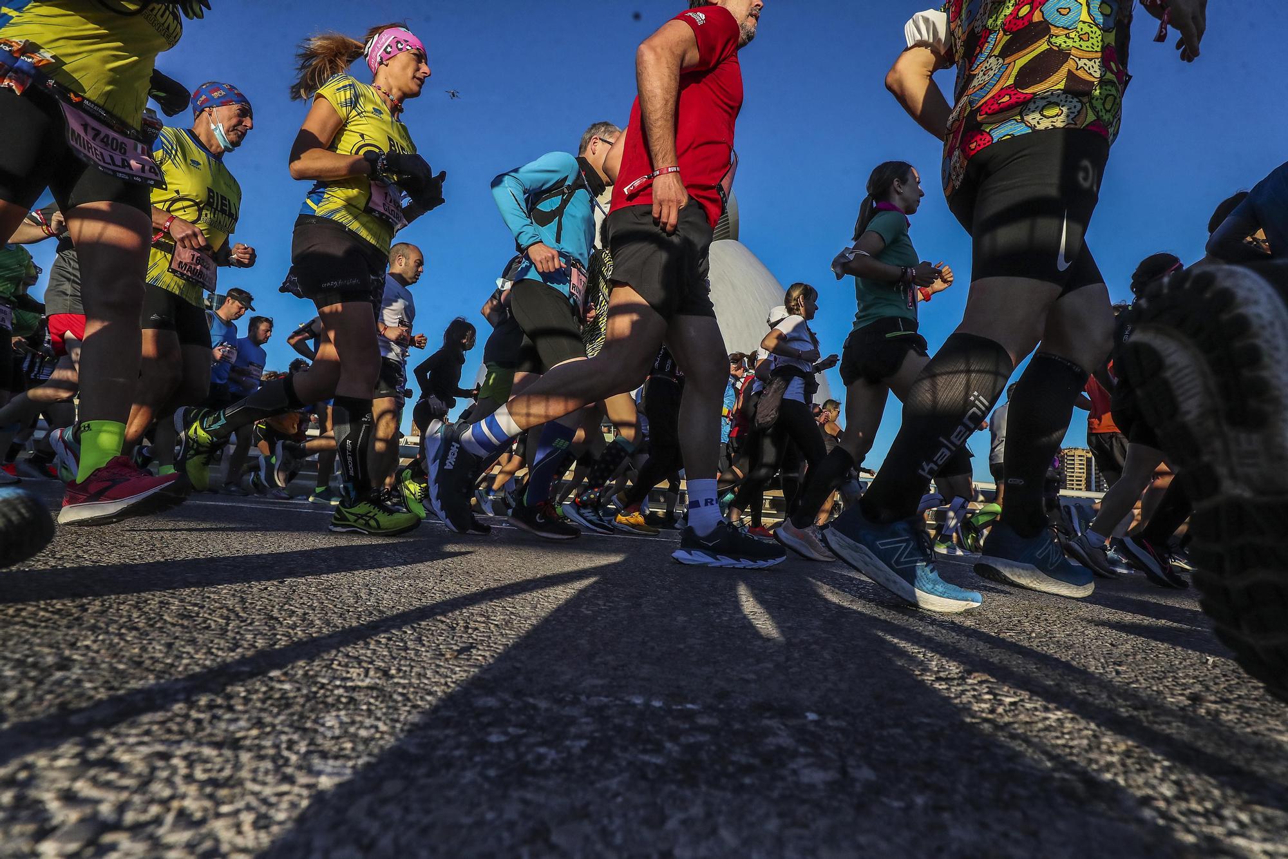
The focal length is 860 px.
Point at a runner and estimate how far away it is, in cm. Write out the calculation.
Location: (341, 254)
Opposite edges: (330, 525), (376, 30)
Size in the image = sqrt((376 - 330)**2 + (525 - 30)**2) = 497 px
Real size ~ 148.4 cm
Distance = focal length * real size / size in the image = 860 * 148.4 / 497 = 256.8 cm
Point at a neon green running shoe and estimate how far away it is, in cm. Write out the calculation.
Location: (372, 517)
Opposite edges: (332, 515), (418, 521)
Size in the image = sqrt((418 - 332)**2 + (521 - 515)**2) = 86 px
Real size ~ 24.5 cm
Distance = focal length * real size / size in the image = 860 * 24.5 / 86 = 245.0 cm
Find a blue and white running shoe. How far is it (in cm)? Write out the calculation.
Location: (896, 561)
Opposite edges: (832, 522), (972, 608)
Size in the image = sqrt((972 - 832)**2 + (608 - 522)**2) = 164 px
Real size ~ 29.9 cm
Distance = focal length * real size / size in the image = 860 * 29.9 / 164 = 156.8 cm
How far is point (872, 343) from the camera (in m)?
2.794
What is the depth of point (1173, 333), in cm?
96.7
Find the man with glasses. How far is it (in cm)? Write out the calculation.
Location: (550, 293)
Opposite edges: (538, 533), (558, 154)
Size in the image = sqrt((558 - 538)**2 + (533 - 154)**2) = 380 px
Real size ~ 132.4 cm
Distance = focal length * real size / size in the image = 860 * 132.4 / 380 = 299.6 cm
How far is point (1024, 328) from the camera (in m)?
1.627
